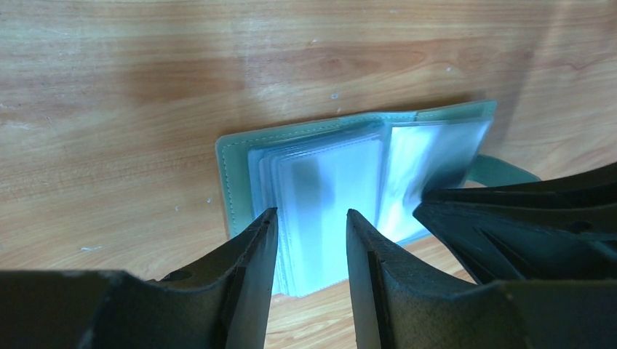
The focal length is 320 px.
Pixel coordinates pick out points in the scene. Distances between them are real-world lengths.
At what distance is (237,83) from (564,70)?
221 mm

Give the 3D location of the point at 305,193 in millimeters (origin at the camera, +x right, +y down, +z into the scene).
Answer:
(-4, 7, 149)

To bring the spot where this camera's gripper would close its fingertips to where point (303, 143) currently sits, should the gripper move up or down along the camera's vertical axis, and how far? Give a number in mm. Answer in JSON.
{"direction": "up", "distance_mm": 33}

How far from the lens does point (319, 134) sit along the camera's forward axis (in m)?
0.151

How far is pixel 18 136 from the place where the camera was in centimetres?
10.4

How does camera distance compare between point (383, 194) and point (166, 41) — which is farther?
point (383, 194)

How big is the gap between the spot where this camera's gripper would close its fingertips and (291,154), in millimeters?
31

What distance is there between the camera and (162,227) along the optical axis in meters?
0.143

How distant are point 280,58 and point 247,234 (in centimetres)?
7.2

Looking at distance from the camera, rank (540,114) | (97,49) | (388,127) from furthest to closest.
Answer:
(540,114)
(388,127)
(97,49)

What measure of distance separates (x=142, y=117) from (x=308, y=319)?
17.7 cm

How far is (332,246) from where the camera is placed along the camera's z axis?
175 mm

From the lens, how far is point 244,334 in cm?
7.6

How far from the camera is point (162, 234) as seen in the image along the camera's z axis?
0.145m

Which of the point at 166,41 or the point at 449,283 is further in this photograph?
the point at 166,41

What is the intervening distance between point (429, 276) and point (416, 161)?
0.114 meters

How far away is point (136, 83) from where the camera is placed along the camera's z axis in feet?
0.365

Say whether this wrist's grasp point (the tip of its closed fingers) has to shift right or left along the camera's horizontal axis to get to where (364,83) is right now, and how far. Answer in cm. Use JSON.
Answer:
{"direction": "right", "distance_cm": 2.6}

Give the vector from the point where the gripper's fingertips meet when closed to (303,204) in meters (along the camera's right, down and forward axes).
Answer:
(-0.004, -0.004, 0.002)

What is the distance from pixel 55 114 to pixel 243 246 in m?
0.080

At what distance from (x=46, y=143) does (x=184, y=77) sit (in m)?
0.053

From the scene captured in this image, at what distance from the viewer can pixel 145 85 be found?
0.113 m

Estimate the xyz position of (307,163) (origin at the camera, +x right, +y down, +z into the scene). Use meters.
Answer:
(-0.003, -0.006, 0.142)

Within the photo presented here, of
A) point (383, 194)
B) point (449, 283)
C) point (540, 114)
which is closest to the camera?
point (449, 283)

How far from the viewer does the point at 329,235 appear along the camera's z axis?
170 millimetres

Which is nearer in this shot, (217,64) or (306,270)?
(217,64)

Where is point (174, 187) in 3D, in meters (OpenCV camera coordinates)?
(-0.061, 0.004, 0.136)
